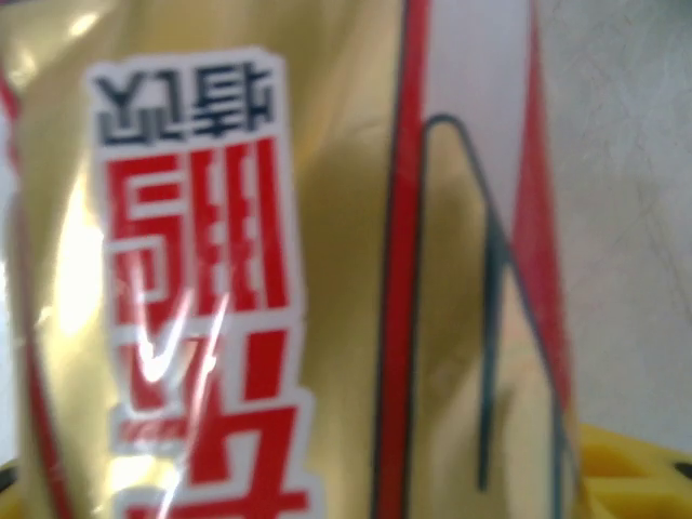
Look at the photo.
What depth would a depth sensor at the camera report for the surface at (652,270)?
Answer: approx. 10.3 centimeters
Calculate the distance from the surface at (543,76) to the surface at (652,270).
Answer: approx. 5.5 centimeters
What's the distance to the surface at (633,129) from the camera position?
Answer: approx. 10.5 centimeters
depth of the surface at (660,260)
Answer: approx. 10.3 centimeters
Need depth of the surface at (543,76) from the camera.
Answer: approx. 10.6 centimeters
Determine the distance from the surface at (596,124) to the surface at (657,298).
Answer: approx. 4.5 centimeters
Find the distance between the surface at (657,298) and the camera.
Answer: approx. 10.2 centimeters
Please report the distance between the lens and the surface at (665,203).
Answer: approx. 10.4 centimeters
